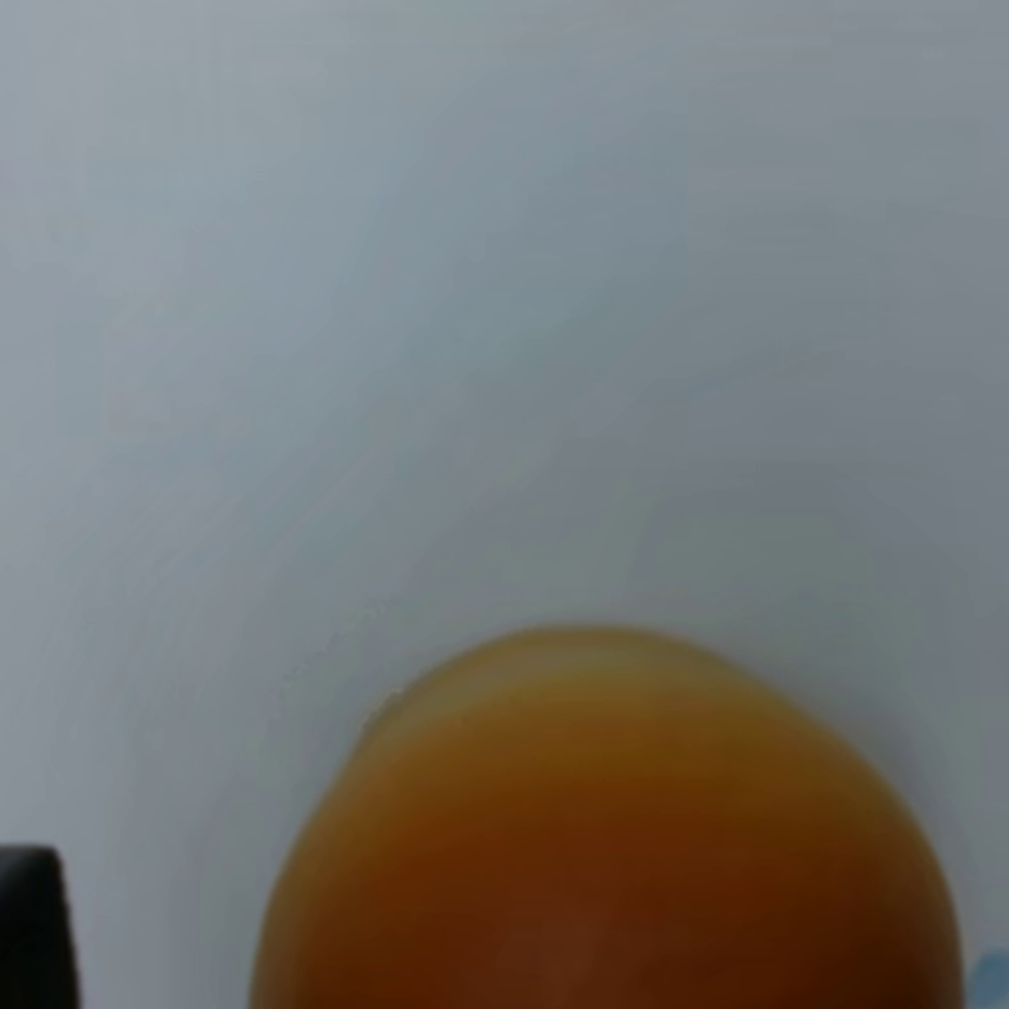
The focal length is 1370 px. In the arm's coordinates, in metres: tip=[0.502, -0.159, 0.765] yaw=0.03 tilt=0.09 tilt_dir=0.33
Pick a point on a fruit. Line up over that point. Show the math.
Fruit: at (600, 875)
Where the gripper would land: (590, 907)
Gap right in the picture ~ 0.000 m
Gap up in the picture ~ 0.004 m
Picture right, in the arm's axes = (cos(yaw), sin(yaw)) = (cos(0.03), sin(0.03)) = (1.000, 0.030)
Picture up, in the arm's axes = (-sin(yaw), cos(yaw)) = (-0.030, 1.000)
Move = gap right * picture right + gap up * picture up = 0.000 * (1.000, 0.030) + 0.004 * (-0.030, 1.000) = (0.000, 0.004) m
New position = tip + move = (0.502, -0.159) + (0.000, 0.004) = (0.502, -0.155) m
Length of the move = sqrt(0.000**2 + 0.004**2) = 0.004 m
Lined up already (within 0.02 m)? 0.004 < 0.02, so yes
